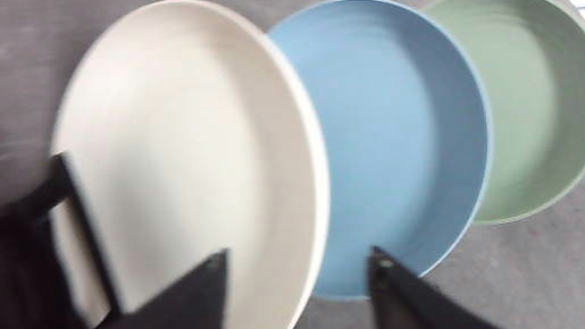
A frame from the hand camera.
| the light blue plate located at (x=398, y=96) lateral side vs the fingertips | Right. |
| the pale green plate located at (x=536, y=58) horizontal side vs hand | Right. |
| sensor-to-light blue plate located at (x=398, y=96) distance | 35.3 centimeters. |
